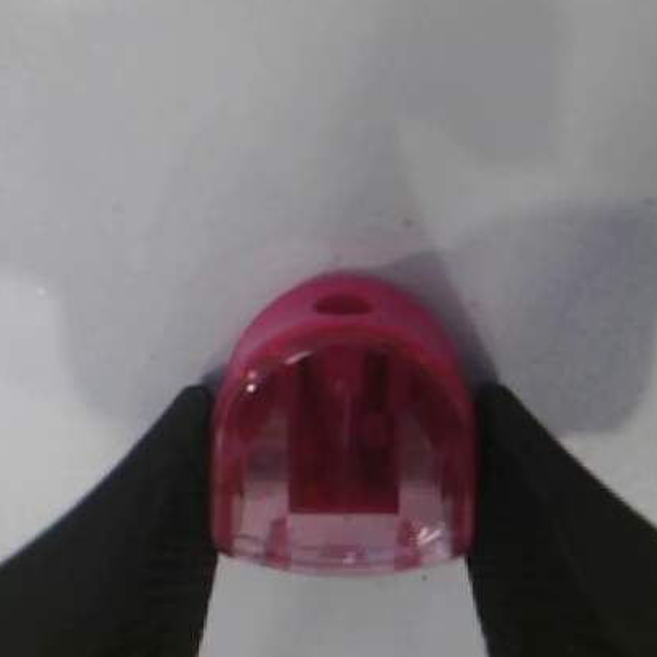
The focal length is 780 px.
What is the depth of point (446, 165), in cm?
10.7
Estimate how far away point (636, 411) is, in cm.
11.7
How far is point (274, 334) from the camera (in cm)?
10.3
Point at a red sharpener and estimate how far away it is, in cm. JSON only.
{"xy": [343, 443], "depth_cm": 10.4}
